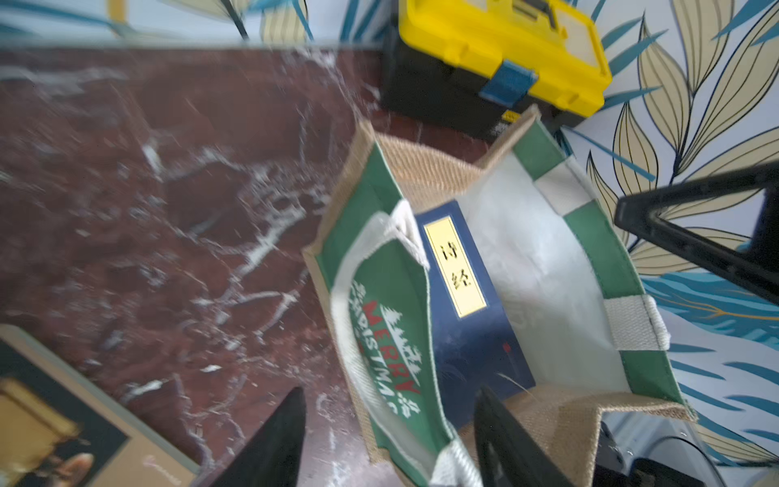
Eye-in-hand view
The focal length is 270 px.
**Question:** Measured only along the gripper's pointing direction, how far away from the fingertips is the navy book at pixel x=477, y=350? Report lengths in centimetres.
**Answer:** 12.6 centimeters

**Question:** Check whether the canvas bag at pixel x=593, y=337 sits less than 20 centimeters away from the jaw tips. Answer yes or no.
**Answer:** no

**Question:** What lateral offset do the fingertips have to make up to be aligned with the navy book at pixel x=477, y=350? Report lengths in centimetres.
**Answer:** 8.4 centimeters to the right

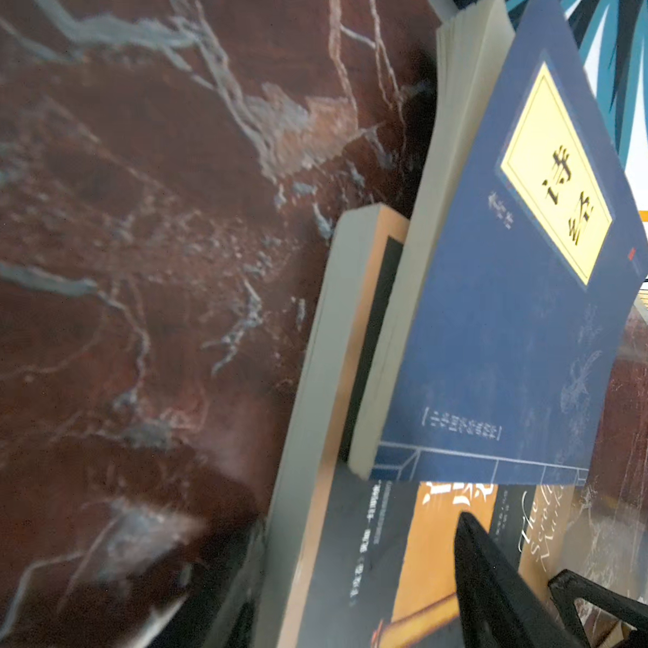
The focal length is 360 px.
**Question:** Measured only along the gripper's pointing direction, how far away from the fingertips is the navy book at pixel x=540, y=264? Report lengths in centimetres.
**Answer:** 6.3 centimeters

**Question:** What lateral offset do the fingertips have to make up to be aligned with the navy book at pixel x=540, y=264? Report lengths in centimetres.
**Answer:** 6.6 centimeters to the right

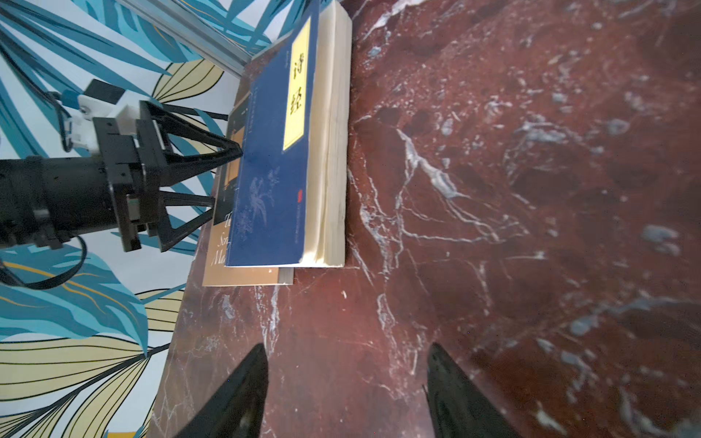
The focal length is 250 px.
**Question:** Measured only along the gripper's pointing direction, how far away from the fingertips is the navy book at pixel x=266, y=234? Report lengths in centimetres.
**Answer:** 9.2 centimeters

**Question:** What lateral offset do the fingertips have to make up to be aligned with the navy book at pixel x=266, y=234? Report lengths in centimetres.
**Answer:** 5.8 centimeters to the left

